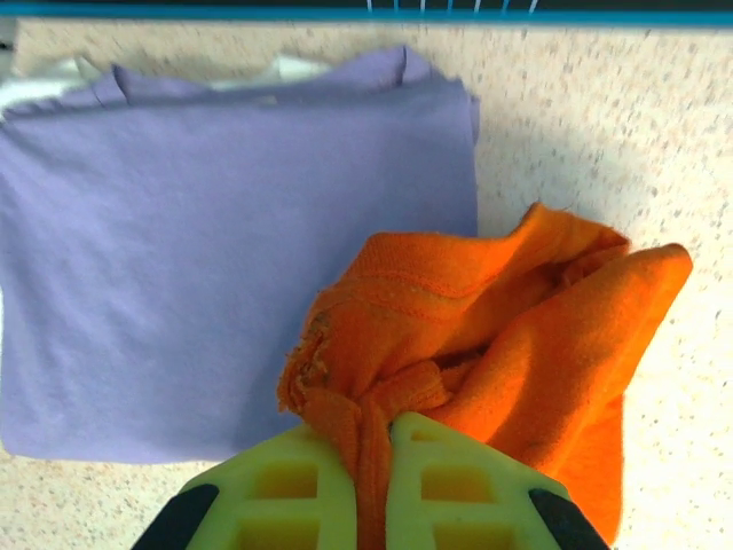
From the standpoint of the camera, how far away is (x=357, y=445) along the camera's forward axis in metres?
0.07

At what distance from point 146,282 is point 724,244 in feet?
1.14

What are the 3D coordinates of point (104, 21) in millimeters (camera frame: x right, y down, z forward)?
(-190, -184, 321)

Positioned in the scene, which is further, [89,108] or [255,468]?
[89,108]

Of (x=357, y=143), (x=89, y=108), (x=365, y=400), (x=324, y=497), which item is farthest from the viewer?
(x=89, y=108)

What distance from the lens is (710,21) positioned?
280 mm

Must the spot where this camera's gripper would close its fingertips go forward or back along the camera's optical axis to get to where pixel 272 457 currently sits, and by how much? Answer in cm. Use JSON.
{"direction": "back", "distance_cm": 2.2}

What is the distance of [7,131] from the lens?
270mm

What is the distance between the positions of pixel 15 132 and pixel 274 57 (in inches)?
6.56

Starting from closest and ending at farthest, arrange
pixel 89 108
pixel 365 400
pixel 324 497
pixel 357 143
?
1. pixel 324 497
2. pixel 365 400
3. pixel 357 143
4. pixel 89 108

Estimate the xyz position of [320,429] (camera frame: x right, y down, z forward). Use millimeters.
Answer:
(-8, 27, 79)

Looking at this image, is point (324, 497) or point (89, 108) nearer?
point (324, 497)

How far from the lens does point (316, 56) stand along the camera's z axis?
0.979ft

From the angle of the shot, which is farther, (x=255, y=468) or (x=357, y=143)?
(x=357, y=143)

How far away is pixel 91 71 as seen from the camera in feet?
1.01

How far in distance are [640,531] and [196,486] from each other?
29.3 centimetres

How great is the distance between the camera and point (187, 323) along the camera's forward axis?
0.837 feet

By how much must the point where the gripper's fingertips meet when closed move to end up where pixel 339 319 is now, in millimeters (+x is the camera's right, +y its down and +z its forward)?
(-7, -24, 5)

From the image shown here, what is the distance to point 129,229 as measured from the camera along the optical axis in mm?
262

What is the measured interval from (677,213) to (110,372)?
354mm

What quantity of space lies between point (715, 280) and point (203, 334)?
305 millimetres

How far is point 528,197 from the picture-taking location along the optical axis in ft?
0.92

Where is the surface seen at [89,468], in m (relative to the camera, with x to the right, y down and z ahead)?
(-0.182, 0.127, 0.290)

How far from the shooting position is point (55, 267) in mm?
269

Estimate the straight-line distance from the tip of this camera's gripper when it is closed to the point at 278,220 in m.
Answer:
0.18

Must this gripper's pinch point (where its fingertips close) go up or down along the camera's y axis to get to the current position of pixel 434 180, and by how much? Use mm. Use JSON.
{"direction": "up", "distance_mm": 87}

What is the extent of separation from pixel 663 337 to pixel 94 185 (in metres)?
0.35
